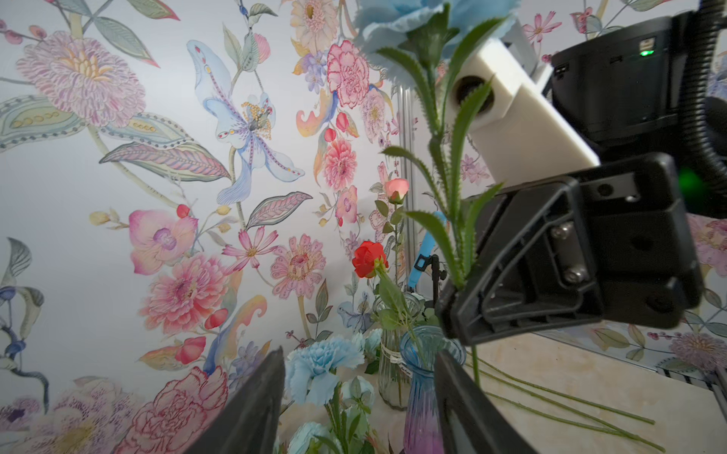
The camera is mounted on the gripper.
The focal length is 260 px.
(1) In gripper-forward terms, how far away is the red rose seen at (369, 254) from the tips? A rough figure will do. Answer in a sentence.
Solution: The axial distance from the jaws to the red rose seen at (369, 254) is 37 cm.
(2) Sideways, where's the red rose seen at (369, 254) compared to the fingertips? A rough figure will do. Answer in a sentence.
Solution: In the left-right direction, the red rose seen at (369, 254) is displaced from the claw by 2 cm to the right.
(3) does the vase seen at (422, 432) fall within 19 cm of gripper tips
(Y/N)
Solution: N
